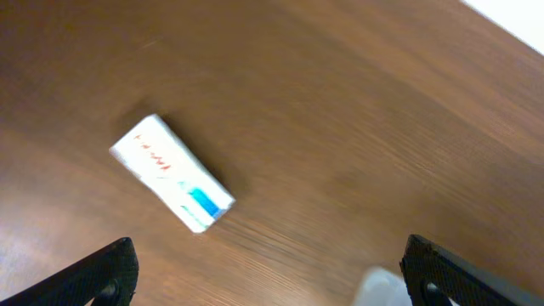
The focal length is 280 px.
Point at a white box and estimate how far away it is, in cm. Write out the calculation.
Pixel: (172, 185)
Edges: (130, 130), (215, 220)
Apparent size = √((215 − 130)² + (220 − 130)²) = 124 px
Physical size ≈ 12.5 cm
Depth = focal length × physical size / apparent size = 280 × 12.5 / 124 = 28.2 cm
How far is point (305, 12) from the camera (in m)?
0.343
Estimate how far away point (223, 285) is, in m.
0.307
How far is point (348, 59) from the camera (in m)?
0.349
